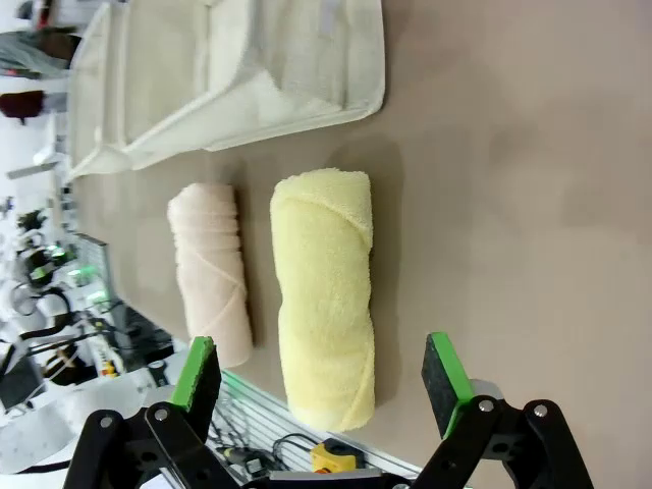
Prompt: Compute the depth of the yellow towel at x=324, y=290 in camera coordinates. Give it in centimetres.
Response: 26.6

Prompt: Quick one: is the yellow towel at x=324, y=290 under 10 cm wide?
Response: Yes.

